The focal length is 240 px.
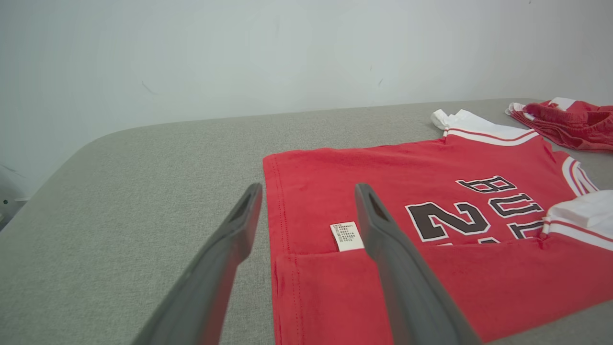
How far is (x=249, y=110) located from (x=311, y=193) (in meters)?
0.407

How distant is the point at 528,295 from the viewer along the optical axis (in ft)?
0.580

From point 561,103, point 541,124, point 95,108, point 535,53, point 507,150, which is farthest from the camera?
point 535,53

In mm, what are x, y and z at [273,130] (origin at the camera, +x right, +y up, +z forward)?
(-50, 59, 377)

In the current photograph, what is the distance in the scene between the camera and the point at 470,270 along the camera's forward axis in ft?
0.635

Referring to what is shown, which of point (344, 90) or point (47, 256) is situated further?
point (344, 90)

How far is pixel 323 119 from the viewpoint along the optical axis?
0.409m

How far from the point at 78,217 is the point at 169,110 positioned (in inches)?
14.66

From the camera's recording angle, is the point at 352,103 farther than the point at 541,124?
Yes

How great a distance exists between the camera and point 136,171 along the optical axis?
0.303m

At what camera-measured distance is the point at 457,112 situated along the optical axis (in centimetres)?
42.8

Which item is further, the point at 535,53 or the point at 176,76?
the point at 535,53

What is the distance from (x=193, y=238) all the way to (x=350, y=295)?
0.495 ft

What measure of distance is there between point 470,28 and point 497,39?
0.325ft

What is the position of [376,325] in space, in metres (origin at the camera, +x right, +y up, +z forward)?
(0.051, -0.112, 0.161)

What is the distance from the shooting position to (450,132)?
32.6cm

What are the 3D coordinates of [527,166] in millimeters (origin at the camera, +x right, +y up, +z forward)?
(290, 0, 290)

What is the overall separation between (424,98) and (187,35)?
61.6cm

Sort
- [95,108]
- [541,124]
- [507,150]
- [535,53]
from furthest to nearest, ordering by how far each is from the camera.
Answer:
1. [535,53]
2. [95,108]
3. [541,124]
4. [507,150]

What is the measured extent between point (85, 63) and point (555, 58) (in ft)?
4.045

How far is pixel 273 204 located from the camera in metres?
0.240

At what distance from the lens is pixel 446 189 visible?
10.21 inches

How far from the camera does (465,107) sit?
1.502 ft
